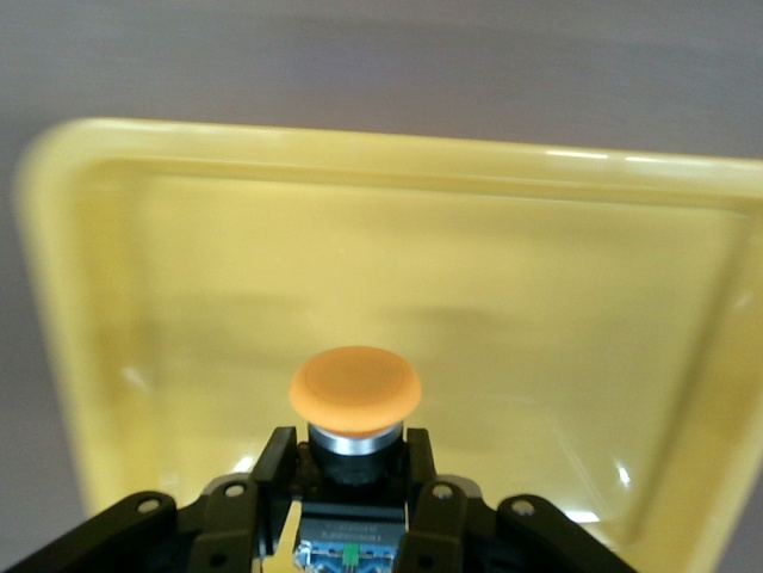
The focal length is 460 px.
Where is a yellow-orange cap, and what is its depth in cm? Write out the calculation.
Position in the image: (353, 390)
Edge pixels: (290, 390), (420, 390)
Size in pixels = 420 − 290 = 130 px
Physical size ≈ 4.0 cm
Distance from the camera = focal length × physical size / size in pixels = 460 × 4.0 / 130 = 14.2 cm
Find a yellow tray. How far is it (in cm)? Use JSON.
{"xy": [568, 295], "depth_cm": 22.3}
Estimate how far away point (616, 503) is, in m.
0.27
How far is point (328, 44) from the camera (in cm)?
18.2
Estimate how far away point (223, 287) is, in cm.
21.6
